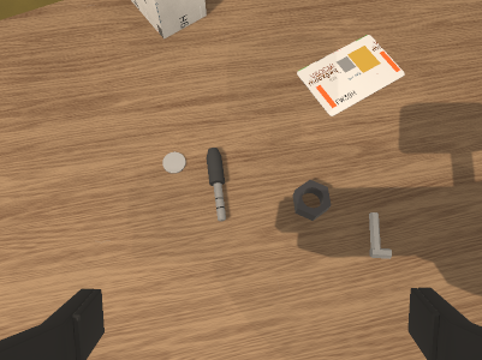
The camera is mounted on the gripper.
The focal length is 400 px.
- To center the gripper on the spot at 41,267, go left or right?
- left
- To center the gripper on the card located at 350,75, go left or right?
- right
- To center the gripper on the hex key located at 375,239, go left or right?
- right
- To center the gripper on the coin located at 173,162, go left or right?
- left
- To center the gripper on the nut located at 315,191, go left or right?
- right
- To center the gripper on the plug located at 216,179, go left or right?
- left
